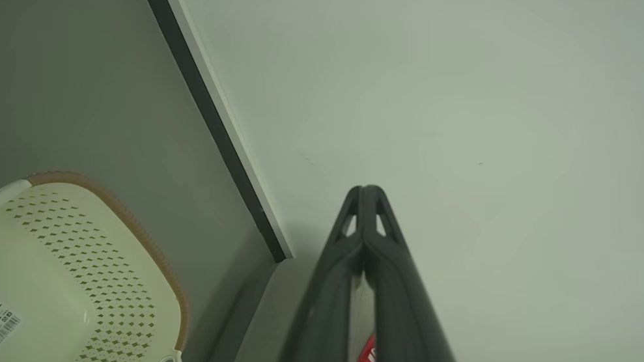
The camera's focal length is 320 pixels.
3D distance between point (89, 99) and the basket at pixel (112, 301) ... 31.2cm
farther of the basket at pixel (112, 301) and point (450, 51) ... point (450, 51)
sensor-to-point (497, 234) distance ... 75.7cm
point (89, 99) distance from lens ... 53.0cm
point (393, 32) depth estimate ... 56.3cm
